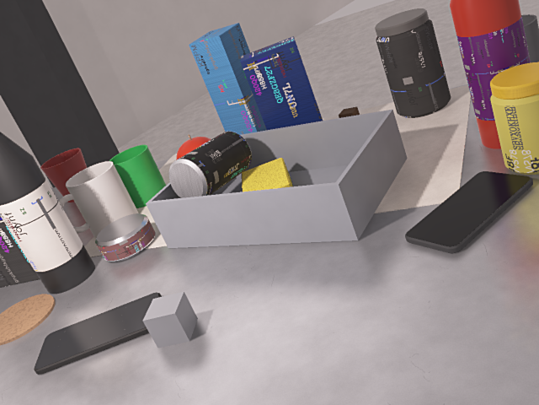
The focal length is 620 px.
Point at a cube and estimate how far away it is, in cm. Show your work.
Location: (170, 320)
Edges: (146, 326), (194, 314)
Size in the image = sqrt((194 - 146)^2 + (326 - 314)^2) = 49 px
True size ≈ 5.5 cm
Depth = focal length * true size / size in the image = 620 * 5.5 / 49 = 69.6 cm
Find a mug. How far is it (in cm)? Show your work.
Location: (139, 174)
Edges: (123, 184), (156, 166)
Size in the image = sqrt((156 - 123)^2 + (184 - 166)^2) = 38 px
True size ≈ 6.3 cm
Depth = focal length * true size / size in the image = 620 * 6.3 / 38 = 102.8 cm
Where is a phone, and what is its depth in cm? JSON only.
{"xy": [468, 211], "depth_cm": 66.7}
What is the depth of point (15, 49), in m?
2.305
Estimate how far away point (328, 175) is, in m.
0.894
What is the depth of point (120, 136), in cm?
414.6
